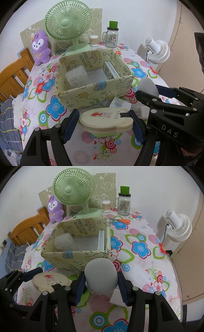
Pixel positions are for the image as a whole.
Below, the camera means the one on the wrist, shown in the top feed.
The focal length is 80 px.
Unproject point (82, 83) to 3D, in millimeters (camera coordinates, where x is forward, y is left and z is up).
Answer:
(214, 57, 16)

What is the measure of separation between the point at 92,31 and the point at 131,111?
57.6 centimetres

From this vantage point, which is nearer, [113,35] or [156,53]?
[113,35]

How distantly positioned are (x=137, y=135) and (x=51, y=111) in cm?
25.8

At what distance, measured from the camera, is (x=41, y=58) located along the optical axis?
34.2 cm

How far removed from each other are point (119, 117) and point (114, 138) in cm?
12.6

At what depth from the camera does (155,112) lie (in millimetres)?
66

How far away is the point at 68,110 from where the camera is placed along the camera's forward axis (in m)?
0.22

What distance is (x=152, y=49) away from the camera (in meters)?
0.56

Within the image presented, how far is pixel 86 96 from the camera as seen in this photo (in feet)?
0.58

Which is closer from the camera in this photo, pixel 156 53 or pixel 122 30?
pixel 122 30

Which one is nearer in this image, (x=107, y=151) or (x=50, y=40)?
(x=107, y=151)

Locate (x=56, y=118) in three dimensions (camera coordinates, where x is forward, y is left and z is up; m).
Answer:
(0.204, 0.146, -0.093)

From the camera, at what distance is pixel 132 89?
27.7 centimetres

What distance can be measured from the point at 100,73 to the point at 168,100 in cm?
32.0

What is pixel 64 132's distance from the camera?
0.07 meters
